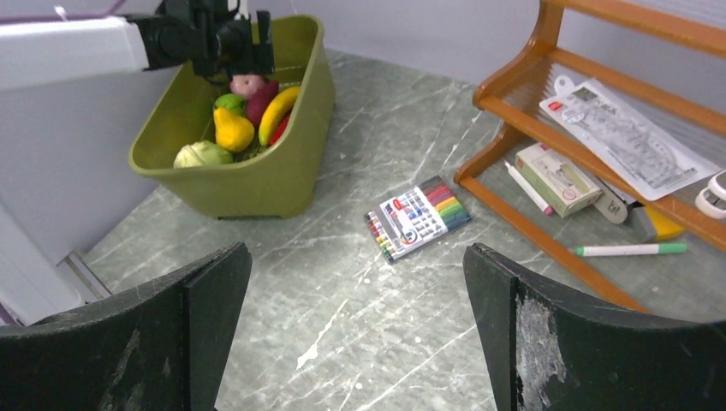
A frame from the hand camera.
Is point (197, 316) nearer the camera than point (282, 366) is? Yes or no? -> Yes
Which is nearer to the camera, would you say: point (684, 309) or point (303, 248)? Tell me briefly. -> The nearer one is point (684, 309).
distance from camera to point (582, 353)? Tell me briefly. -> Looks like 6.6 cm.
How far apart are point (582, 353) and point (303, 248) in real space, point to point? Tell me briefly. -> My estimate is 56.1 cm.
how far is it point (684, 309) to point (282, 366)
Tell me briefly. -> About 50.6 cm, straight-line.
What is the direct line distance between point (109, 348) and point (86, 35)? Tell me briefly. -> About 43.9 cm, straight-line.
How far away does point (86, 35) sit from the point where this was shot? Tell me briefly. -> About 37.7 cm.
